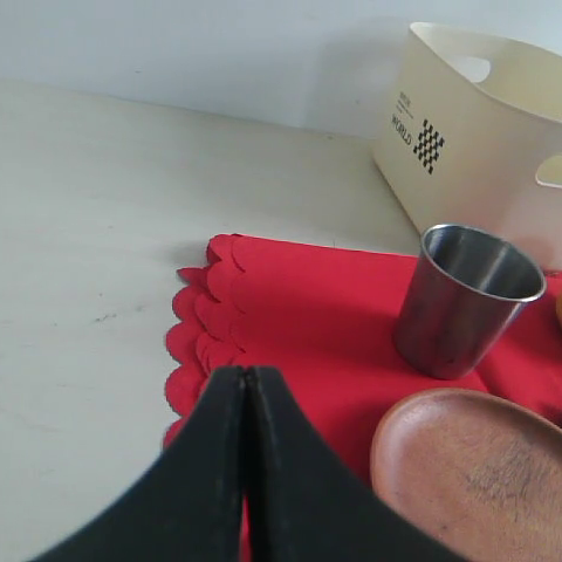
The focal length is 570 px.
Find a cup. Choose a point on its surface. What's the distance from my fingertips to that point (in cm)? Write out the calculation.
Where the fingertips would meet: at (251, 408), depth ≈ 12.0 cm
Cup: at (463, 300), depth ≈ 33.0 cm
Forward = object depth − fingertip depth = 33.0 − 12.0 = 21.0 cm
Right of the fingertips ≈ 12.3 cm
Down from the fingertips ≈ -0.6 cm
Distance = √(forward² + right² + down²) = √(21.0² + 12.3² + (-0.6)²) = 24.3 cm
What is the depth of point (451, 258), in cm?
38.1
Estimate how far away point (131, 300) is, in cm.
37.3
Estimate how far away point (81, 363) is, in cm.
32.4
